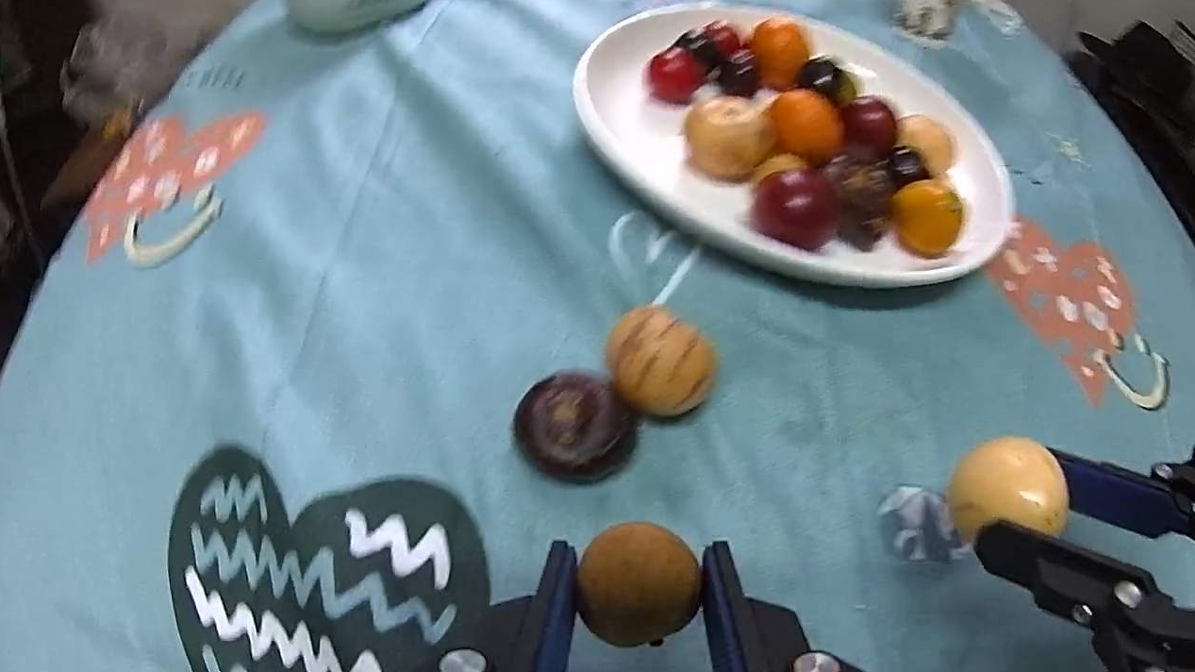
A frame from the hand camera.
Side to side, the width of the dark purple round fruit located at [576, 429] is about 0.038 meters.
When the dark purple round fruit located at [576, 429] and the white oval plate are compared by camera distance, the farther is the white oval plate.
